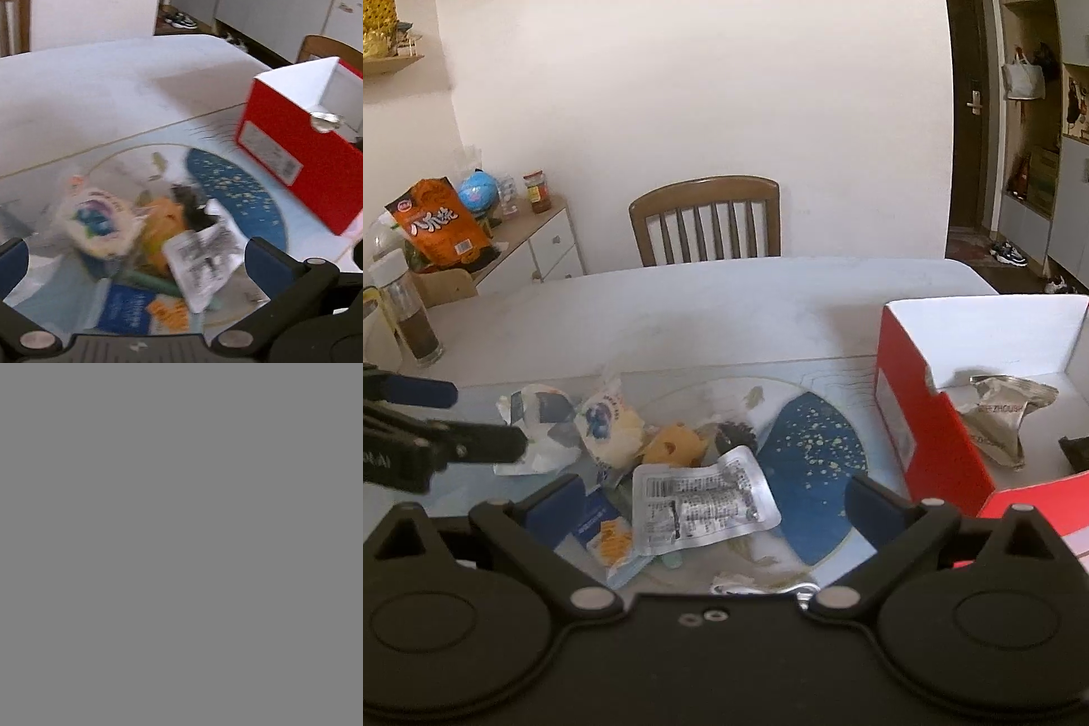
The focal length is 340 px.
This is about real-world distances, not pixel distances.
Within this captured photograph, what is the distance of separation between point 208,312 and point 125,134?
261 mm

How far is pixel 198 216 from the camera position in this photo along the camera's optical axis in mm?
322

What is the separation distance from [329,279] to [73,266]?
0.866 feet

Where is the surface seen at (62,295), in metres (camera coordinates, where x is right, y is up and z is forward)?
(-0.104, -0.104, 0.279)

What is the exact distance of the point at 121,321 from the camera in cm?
26.2

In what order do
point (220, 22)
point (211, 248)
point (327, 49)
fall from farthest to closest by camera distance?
1. point (220, 22)
2. point (327, 49)
3. point (211, 248)

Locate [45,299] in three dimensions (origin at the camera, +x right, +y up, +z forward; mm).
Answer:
(-119, -107, 272)

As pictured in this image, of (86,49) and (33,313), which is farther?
(86,49)

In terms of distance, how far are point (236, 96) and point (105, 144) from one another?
0.888 feet

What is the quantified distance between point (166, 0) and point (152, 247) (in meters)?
3.21

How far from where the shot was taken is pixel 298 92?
53.7 cm

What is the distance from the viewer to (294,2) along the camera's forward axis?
2024 millimetres

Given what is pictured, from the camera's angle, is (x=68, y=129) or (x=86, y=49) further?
(x=86, y=49)

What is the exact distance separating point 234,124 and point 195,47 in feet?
0.91

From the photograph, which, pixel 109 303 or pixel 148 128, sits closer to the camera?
pixel 109 303

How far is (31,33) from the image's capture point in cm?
110.5

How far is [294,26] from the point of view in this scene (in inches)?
82.80

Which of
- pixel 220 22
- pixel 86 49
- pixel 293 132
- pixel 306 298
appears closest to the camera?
pixel 306 298

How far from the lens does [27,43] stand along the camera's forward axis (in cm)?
106.3

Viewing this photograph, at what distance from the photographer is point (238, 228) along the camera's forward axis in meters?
0.38

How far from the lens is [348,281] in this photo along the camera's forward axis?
0.284 ft

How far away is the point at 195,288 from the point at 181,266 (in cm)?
2.4

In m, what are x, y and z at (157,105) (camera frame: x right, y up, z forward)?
(-0.037, 0.116, 0.513)
